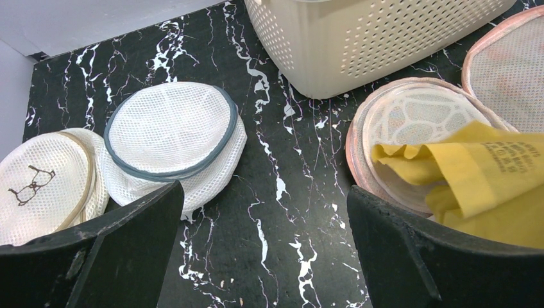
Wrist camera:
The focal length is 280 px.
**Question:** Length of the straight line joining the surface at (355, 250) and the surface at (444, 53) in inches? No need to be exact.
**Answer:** 12 inches

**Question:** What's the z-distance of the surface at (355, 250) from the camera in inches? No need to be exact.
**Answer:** 12 inches

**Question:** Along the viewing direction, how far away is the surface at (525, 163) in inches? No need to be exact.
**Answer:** 7 inches

